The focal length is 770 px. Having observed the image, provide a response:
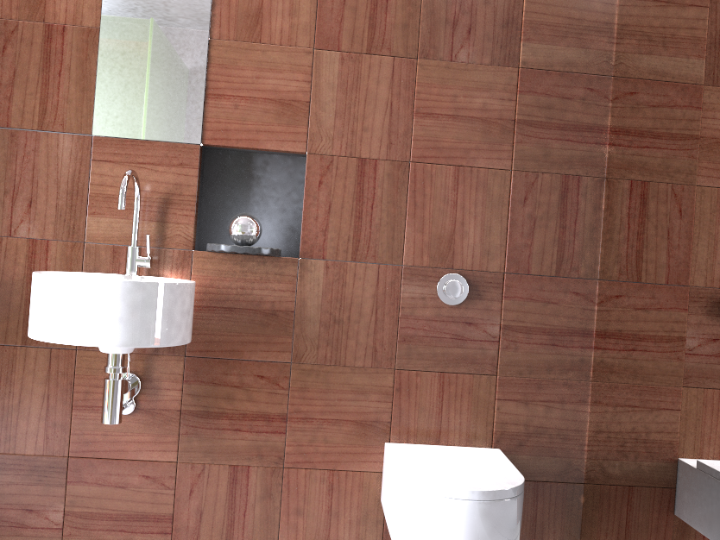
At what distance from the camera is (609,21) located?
2349mm

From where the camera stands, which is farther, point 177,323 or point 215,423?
point 215,423

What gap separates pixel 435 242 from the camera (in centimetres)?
234

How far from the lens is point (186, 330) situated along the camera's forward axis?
6.76 feet

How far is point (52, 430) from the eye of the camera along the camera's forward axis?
7.52 feet

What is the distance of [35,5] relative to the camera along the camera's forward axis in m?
2.27

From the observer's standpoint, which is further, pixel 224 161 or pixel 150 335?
pixel 224 161

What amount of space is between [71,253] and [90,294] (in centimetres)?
46

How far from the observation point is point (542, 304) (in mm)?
2349

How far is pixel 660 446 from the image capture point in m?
1.86

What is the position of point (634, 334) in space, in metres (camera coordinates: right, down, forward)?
(0.75, 0.17, 2.06)

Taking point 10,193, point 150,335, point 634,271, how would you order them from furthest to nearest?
point 10,193
point 634,271
point 150,335

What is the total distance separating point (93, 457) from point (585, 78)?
74.1 inches

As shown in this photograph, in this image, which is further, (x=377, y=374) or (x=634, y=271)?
(x=377, y=374)

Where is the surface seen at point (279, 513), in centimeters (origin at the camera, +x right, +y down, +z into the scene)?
(-24, 74, 233)

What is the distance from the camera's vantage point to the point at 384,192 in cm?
233

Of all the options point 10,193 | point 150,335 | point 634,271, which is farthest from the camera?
point 10,193

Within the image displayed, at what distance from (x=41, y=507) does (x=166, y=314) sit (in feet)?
2.63

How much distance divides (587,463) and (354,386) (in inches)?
29.8

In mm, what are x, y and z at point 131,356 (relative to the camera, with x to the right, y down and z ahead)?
(-678, 257, 2301)

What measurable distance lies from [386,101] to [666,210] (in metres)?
0.89

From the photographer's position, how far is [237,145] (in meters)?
2.31

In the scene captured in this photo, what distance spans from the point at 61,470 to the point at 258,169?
1076 millimetres
